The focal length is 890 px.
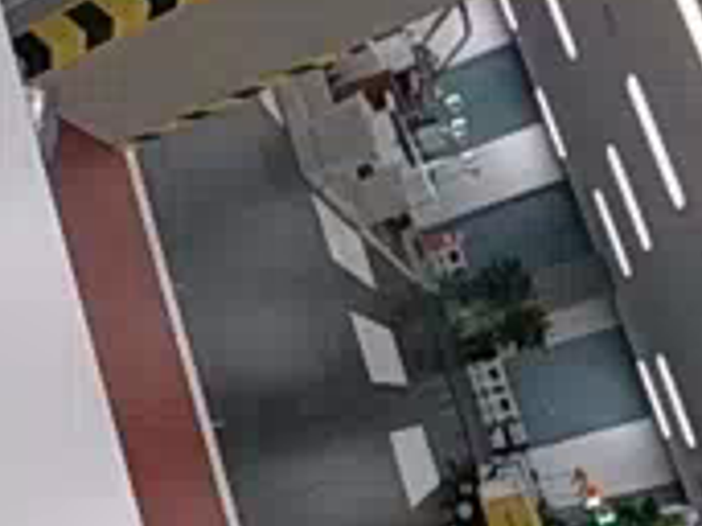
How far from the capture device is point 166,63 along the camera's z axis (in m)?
2.571

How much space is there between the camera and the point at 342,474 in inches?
190.14

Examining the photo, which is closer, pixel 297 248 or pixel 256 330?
pixel 256 330

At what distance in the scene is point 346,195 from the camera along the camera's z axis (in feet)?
27.189

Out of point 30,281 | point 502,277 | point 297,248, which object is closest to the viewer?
point 30,281

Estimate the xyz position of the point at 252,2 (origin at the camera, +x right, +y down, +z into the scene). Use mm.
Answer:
(-270, -691, 2418)

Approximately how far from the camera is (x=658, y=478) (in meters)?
14.807

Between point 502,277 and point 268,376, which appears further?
point 502,277

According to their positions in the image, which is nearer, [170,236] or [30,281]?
[30,281]

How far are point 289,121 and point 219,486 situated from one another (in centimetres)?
440.8

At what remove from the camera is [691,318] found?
9914mm

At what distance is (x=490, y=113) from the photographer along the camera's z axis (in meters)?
14.328

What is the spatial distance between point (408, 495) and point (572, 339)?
9.329m

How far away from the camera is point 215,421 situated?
322.6 cm

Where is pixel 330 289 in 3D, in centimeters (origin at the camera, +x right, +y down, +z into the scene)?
(-16.8, 19.1, 635.5)

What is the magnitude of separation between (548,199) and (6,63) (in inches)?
569.29

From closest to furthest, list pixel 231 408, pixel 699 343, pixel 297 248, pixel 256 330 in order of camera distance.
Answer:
pixel 231 408, pixel 256 330, pixel 297 248, pixel 699 343

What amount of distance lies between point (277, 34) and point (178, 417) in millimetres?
1239

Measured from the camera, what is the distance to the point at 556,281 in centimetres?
1481.6

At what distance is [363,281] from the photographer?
8102 mm

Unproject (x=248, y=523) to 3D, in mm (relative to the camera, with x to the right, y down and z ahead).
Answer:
(-369, 940, 3159)

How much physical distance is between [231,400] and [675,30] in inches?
196.21

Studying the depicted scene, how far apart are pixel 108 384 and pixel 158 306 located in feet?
2.203
